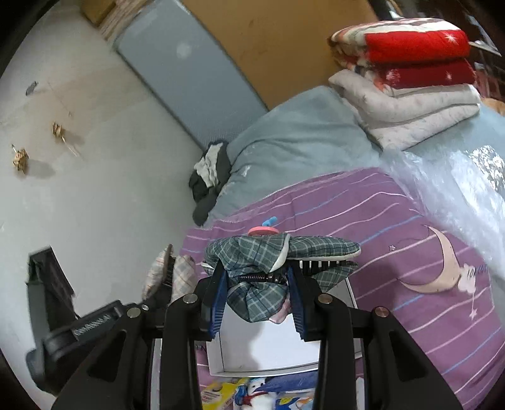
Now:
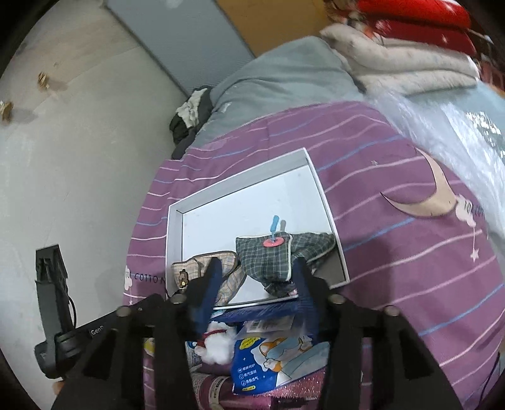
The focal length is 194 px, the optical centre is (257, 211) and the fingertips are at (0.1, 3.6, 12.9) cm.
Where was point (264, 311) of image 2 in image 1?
[301, 382]
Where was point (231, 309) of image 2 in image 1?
[272, 377]
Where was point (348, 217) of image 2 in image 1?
[367, 297]
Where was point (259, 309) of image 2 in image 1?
[297, 379]
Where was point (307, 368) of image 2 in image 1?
out of view
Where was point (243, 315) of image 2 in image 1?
[284, 385]
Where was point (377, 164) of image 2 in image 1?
[395, 250]
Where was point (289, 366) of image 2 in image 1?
out of view
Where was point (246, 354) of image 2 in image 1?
[284, 408]
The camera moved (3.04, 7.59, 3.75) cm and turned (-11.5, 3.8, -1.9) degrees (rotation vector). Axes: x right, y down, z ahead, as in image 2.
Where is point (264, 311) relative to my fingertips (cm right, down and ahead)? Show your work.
Match in image 1: (301, 382)
Lens distortion: too large to triangulate
Estimated depth ≈ 16.3 cm
Right of the camera ≈ 0.6 cm
Down from the camera ≈ 9.3 cm
Offset = (right, down, depth) − fingertips = (0.6, 9.3, 16.3) − (0.1, 3.6, 12.9) = (0.5, 5.7, 3.4) cm
Would the fingertips close on that exact spot? no
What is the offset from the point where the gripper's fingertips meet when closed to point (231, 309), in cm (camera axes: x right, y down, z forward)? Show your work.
Match in image 1: (272, 377)
Lens distortion: too large to triangulate
Estimated depth ≈ 22.2 cm
Right of the camera ≈ -3.2 cm
Down from the camera ≈ 12.5 cm
Offset = (right, down, depth) − fingertips = (-3.2, 12.5, 22.2) − (0.1, 3.6, 12.9) = (-3.3, 8.9, 9.3) cm
Would the fingertips close on that exact spot? no
